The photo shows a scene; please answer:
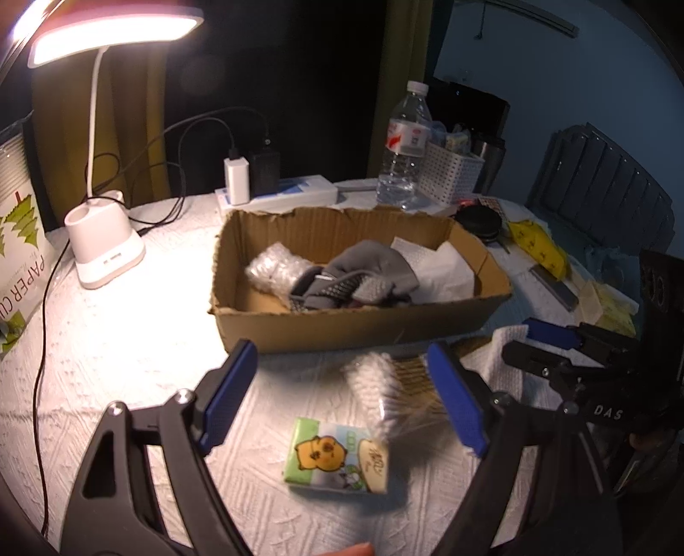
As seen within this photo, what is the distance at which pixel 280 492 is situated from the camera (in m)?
0.124

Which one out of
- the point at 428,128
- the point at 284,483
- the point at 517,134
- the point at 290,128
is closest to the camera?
the point at 284,483

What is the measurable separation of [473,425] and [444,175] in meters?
0.487

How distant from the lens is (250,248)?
26.3 cm

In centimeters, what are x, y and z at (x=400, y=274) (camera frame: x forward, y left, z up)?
(19.0, -4.5, 0.1)

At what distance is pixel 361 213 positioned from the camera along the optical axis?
0.885ft

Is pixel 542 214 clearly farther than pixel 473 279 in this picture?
Yes

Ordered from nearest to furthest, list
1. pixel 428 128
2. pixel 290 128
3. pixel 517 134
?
pixel 428 128, pixel 290 128, pixel 517 134

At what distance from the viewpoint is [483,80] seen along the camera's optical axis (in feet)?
4.470

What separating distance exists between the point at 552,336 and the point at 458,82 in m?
2.146

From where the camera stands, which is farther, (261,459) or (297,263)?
(297,263)

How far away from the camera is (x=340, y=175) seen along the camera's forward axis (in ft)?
3.309

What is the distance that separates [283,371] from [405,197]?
34.4 cm

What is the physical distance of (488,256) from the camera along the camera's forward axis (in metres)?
0.247

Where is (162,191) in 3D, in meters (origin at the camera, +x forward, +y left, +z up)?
(0.445, 0.377, 0.179)

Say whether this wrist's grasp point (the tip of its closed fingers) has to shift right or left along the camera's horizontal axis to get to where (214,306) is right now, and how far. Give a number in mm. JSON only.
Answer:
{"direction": "left", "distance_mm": 80}

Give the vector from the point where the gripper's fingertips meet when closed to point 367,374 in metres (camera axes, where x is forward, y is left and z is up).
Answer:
(0.037, -0.019, -0.031)

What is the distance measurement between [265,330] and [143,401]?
122 mm

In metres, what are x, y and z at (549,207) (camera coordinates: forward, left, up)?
(1.533, -1.663, 0.546)

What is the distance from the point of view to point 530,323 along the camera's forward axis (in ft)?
0.604

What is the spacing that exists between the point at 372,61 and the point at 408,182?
75.9cm

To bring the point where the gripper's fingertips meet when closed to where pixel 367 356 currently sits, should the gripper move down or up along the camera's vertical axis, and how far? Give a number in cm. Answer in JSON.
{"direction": "down", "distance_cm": 2.3}

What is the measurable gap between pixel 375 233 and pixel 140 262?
0.286 meters

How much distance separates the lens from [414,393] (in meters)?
0.155

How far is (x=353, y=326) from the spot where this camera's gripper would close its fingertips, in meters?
0.056

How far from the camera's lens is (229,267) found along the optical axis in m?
0.221

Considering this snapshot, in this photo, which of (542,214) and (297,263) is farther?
(542,214)
